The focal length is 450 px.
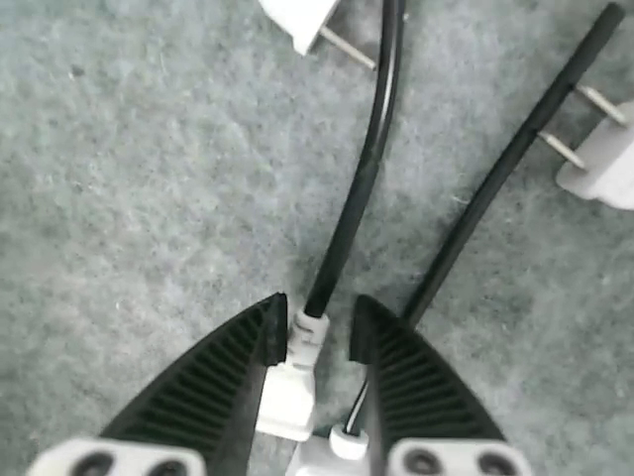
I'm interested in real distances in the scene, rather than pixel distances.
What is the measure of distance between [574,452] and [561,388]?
2.5 centimetres

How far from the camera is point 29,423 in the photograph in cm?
14.3

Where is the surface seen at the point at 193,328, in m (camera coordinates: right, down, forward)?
(-0.039, 0.027, 0.132)

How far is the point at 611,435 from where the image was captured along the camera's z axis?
140mm

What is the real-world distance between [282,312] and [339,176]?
3.9 centimetres

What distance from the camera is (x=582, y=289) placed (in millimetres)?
127

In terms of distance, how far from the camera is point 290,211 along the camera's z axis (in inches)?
4.81

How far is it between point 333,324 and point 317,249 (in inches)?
0.93

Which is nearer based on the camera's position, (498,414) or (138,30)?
(138,30)

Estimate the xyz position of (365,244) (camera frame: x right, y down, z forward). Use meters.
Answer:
(0.011, 0.002, 0.124)

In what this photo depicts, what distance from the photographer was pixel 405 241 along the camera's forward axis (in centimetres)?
12.4

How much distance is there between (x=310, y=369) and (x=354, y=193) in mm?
51

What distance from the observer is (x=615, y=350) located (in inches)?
5.20

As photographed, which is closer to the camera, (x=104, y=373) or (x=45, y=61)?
(x=45, y=61)

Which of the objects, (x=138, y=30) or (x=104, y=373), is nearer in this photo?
(x=138, y=30)

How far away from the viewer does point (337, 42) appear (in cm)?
10.7

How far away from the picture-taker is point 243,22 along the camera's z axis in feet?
0.36

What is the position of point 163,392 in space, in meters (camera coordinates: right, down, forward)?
(-0.032, 0.030, 0.087)

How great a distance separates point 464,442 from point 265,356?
0.05 meters

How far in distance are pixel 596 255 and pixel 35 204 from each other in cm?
15.5

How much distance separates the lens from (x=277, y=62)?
11.2 cm
